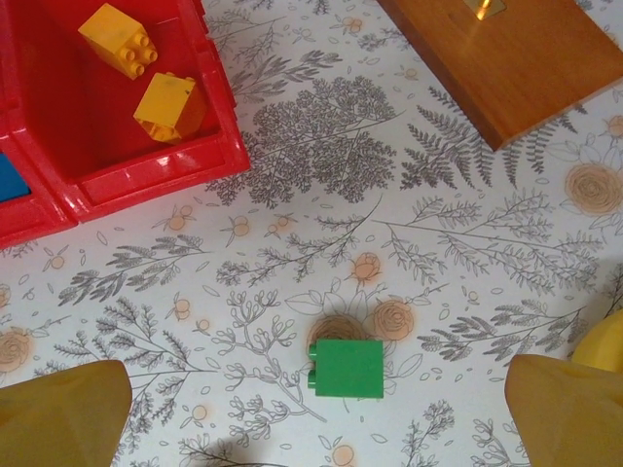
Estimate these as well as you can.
Input: When a scanner sweeps this picture from top to bottom, does it reach the wooden block at (x=506, y=58) later than the green lego at (x=347, y=368)?
[A] no
[B] yes
Output: [A] no
Input: If this image had been mistakenly mirrored left-to-right, on which side of the green lego at (x=347, y=368) would the wooden block at (x=506, y=58) appear, left or right?
[A] left
[B] right
Output: [A] left
Input: Suppose the photo is turned upside down. Does the green lego at (x=347, y=368) end up nearer the top than the wooden block at (x=506, y=58)?
[A] no
[B] yes
Output: [B] yes
Input: Leave the leftmost of the two items and take the other. Which one gets taken, the green lego at (x=347, y=368) or the wooden block at (x=506, y=58)?
[A] the green lego
[B] the wooden block
Output: [B] the wooden block
